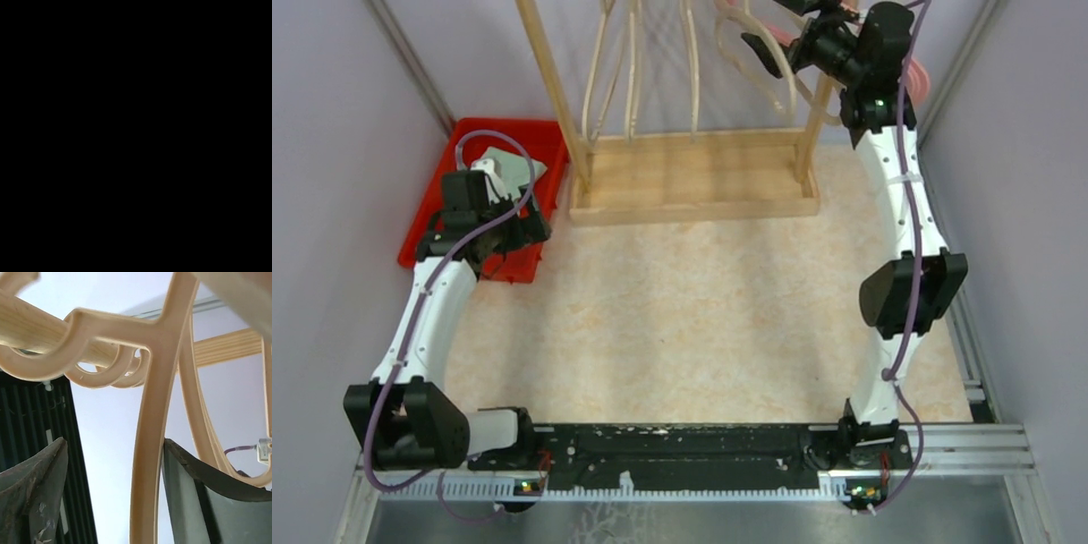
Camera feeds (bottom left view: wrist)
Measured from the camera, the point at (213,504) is 7.2 cm away.
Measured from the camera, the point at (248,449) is 82.2 cm away.
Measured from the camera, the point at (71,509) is 272.9 cm away.
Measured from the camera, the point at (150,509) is 10.8 cm away.
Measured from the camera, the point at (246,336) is 42.5 cm away.
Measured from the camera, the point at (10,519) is 6.7 cm away.
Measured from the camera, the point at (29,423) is 225.3 cm away.
